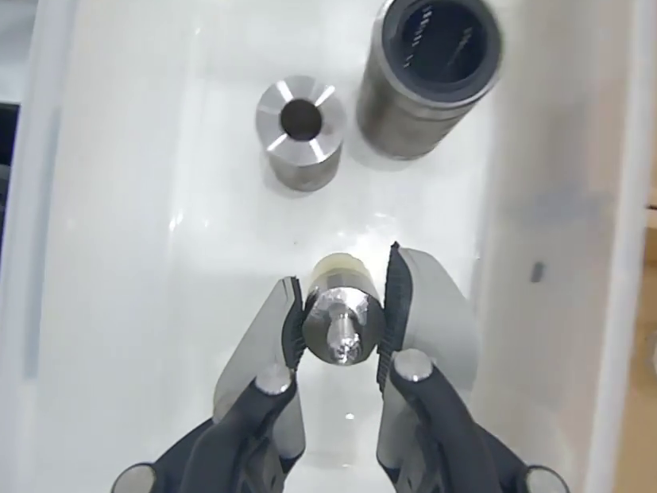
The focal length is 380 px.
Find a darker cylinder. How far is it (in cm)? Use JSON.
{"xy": [435, 42], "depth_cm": 16.2}
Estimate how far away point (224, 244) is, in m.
0.208
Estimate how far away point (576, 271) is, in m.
0.141
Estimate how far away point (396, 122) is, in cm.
16.5
